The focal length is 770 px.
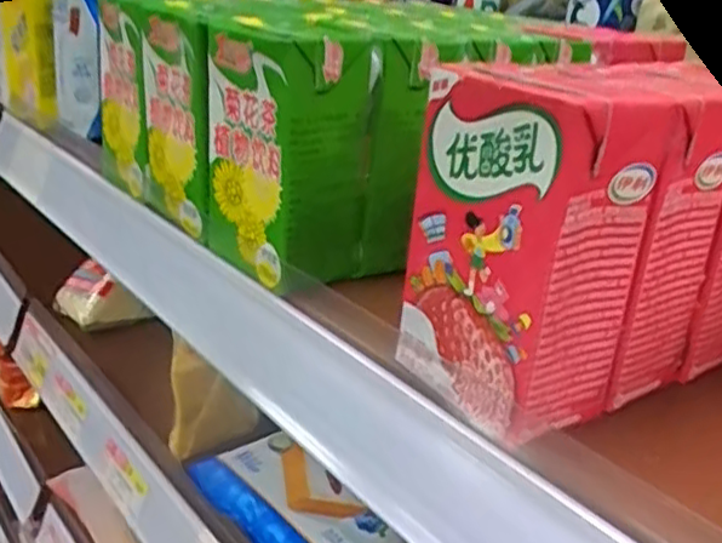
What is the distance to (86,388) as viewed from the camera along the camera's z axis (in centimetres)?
57.2

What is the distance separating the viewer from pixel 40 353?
2.111 ft

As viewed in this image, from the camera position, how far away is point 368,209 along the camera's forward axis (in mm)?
339

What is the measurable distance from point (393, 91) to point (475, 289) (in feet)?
0.368

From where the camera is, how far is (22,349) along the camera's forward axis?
0.655 m

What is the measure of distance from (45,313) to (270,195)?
0.425 meters

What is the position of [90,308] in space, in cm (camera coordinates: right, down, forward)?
(-22.0, 3.0, 63.0)

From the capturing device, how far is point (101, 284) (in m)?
0.632

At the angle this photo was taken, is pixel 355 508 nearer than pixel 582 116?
No

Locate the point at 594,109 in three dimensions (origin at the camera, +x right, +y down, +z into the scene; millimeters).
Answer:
(61, -42, 202)

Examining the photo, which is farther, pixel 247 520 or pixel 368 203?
pixel 247 520

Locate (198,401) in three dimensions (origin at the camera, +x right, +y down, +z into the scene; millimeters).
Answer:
(-106, 84, 502)

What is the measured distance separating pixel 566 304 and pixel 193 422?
0.332m

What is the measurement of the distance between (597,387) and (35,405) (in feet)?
2.606

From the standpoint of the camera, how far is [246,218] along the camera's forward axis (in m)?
0.336

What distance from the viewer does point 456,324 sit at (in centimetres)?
25.4

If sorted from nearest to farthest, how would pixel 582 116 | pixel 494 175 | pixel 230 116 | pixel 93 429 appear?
1. pixel 582 116
2. pixel 494 175
3. pixel 230 116
4. pixel 93 429

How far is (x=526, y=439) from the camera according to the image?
23.8 centimetres

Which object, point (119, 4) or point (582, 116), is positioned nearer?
point (582, 116)

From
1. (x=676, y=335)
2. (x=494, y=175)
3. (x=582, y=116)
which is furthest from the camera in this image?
(x=676, y=335)

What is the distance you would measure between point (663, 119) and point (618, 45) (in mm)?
200

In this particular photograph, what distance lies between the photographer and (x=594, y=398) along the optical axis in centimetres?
25.2

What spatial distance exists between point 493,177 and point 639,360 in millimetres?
86
